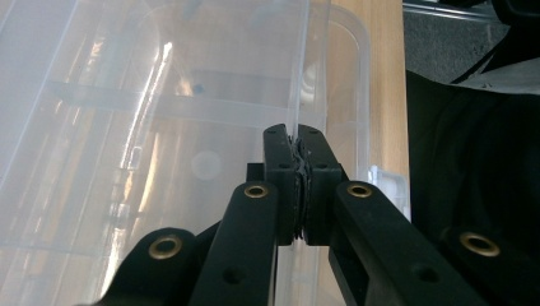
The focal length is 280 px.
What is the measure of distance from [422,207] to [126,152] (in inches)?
11.74

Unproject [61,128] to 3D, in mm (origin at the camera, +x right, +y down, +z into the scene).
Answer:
(-173, -20, 228)

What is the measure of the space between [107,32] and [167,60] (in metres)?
0.06

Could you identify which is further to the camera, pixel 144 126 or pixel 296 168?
pixel 144 126

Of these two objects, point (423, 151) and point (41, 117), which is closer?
point (41, 117)

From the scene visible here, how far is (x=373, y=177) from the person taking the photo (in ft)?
0.61

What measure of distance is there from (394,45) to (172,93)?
0.876 feet

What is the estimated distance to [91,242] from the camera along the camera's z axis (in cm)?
22.0

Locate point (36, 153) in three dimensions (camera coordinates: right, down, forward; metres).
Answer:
(-0.183, 0.001, 0.215)

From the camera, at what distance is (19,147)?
0.20 meters

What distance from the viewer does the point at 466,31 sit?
1154 millimetres

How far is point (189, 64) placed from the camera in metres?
0.27

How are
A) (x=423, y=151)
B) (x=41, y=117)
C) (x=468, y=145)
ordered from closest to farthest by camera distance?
(x=41, y=117) < (x=468, y=145) < (x=423, y=151)

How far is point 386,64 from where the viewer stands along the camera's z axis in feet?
1.07

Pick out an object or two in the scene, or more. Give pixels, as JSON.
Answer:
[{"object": "clear inner tray", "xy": [192, 96]}]

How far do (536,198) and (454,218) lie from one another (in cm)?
6.6

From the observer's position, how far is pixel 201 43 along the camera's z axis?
0.27 meters

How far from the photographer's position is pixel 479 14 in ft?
3.88
